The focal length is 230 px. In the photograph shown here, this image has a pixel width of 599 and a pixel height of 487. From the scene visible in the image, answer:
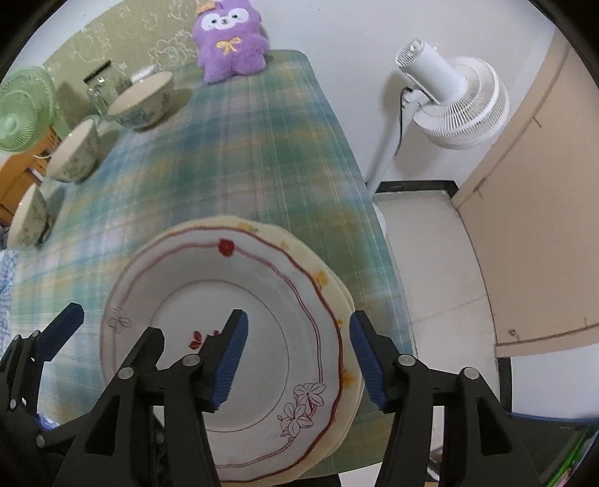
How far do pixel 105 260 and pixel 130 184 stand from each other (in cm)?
10.7

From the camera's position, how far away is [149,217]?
0.708 feet

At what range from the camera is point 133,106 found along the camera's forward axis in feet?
0.675

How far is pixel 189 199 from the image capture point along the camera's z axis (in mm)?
221

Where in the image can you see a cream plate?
(326, 279)

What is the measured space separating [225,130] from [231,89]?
128 millimetres

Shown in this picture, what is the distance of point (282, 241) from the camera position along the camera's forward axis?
0.498 feet

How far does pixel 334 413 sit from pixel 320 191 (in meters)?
0.190

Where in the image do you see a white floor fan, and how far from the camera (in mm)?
[453, 97], 328 mm

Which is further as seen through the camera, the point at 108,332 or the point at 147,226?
the point at 147,226

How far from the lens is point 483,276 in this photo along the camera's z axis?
89.4 centimetres

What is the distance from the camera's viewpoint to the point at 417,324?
0.848 m

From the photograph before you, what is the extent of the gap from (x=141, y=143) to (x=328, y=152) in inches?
11.29

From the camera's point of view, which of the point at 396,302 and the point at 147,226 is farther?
the point at 147,226

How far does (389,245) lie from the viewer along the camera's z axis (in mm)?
974

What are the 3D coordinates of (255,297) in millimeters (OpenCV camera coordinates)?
(-29, 28, 155)

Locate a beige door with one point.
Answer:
(543, 225)

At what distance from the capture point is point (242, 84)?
308 millimetres

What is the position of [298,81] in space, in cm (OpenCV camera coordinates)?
(0.1, -29.5, 30.6)

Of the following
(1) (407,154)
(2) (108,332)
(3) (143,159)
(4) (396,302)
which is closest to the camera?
(2) (108,332)
